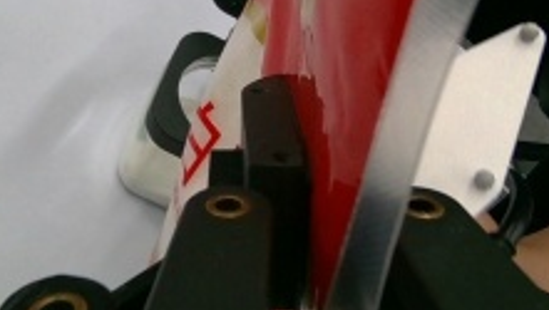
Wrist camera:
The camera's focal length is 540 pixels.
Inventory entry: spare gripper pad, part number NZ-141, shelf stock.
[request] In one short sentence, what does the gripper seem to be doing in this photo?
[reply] It seems to be holding or reaching for a shiny item.
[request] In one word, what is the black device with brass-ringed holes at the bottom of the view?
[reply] Gripper
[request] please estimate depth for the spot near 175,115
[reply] Close to 26.5 centimetres.
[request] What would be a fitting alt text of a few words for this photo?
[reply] Close-up of gripper and shiny red item
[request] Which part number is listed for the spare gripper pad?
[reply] The part number listed is NZ-141.
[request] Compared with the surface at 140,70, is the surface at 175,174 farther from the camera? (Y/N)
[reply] N
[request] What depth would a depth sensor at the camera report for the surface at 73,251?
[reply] The depth is 29.5 centimetres.
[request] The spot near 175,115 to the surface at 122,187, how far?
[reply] About 8.2 centimetres apart.
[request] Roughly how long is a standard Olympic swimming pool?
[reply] 50 metres
